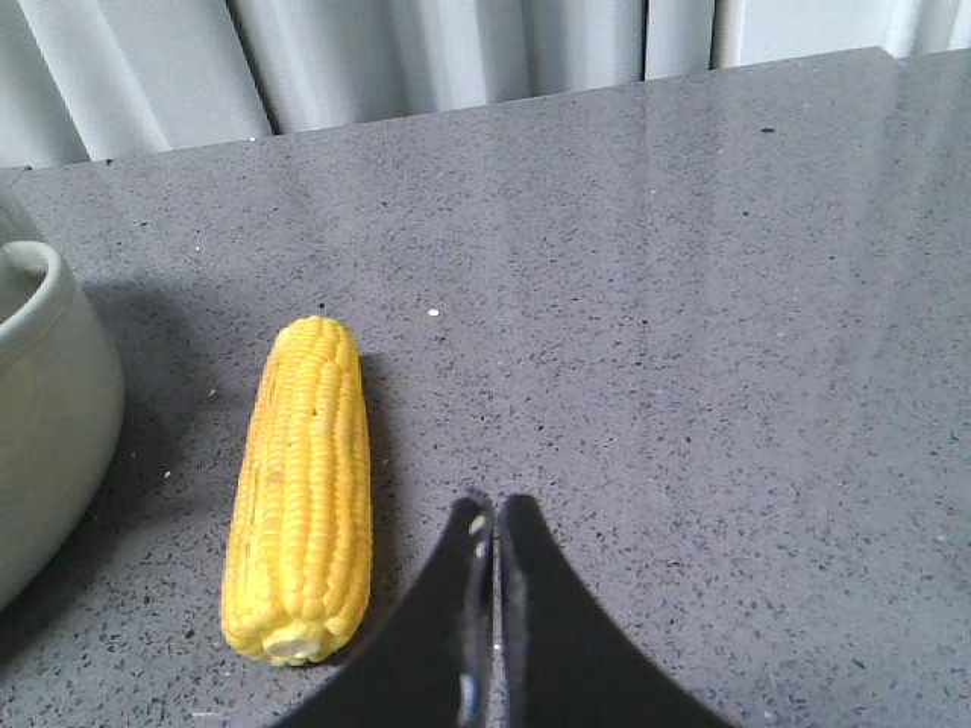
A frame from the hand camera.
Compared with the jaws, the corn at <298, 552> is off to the left.
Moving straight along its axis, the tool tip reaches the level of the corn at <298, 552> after 11 centimetres.
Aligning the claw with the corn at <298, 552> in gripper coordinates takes 6 centimetres left and 8 centimetres down.
